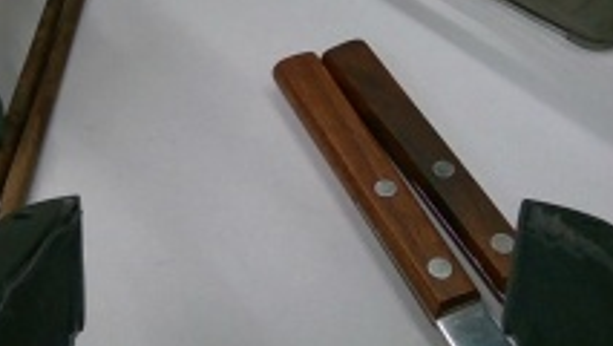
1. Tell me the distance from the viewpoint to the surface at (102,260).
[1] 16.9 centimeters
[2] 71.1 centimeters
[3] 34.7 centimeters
[1] 16.9 centimeters
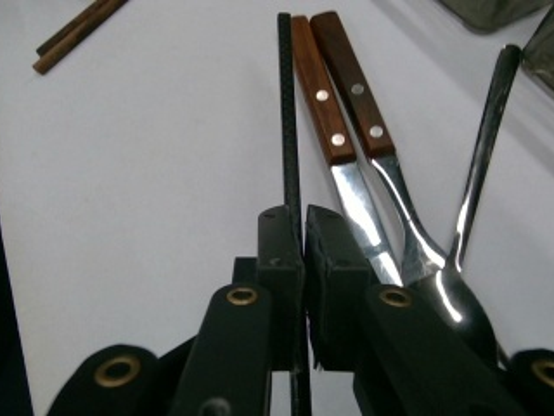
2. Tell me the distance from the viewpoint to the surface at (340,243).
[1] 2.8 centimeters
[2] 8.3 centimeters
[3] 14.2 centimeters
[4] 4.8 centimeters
[2] 8.3 centimeters
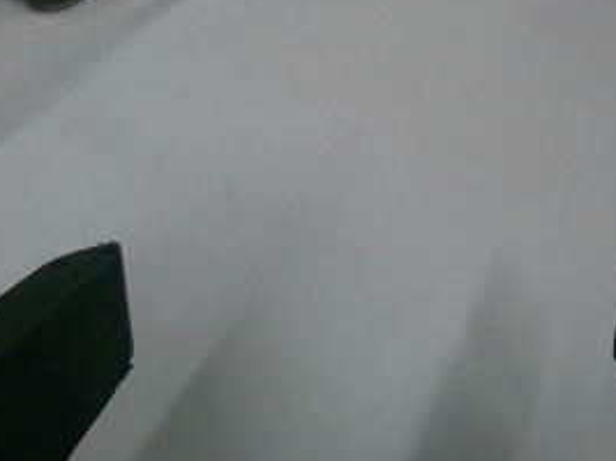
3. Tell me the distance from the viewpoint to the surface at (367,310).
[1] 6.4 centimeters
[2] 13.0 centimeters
[2] 13.0 centimeters
